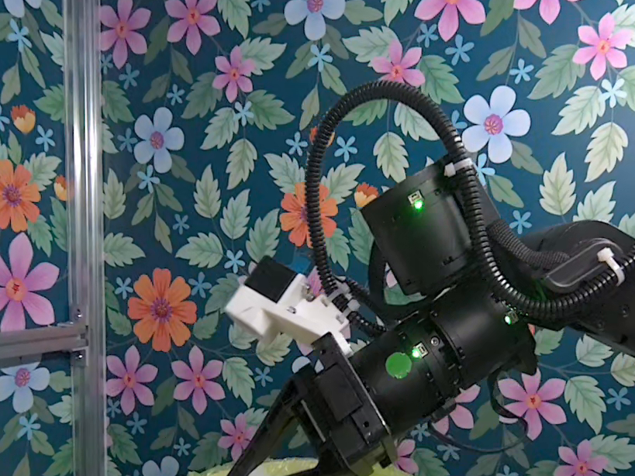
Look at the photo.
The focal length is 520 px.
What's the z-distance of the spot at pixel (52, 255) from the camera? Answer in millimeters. About 866 mm.
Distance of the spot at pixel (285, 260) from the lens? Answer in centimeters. 79.0 cm, roughly.
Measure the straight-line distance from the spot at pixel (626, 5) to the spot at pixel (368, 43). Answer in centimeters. I'd say 33.4 cm.
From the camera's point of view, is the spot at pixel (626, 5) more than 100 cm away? No.
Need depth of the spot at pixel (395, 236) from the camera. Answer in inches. Maybe 12.2 in.
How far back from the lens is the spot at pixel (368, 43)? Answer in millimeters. The depth is 764 mm.
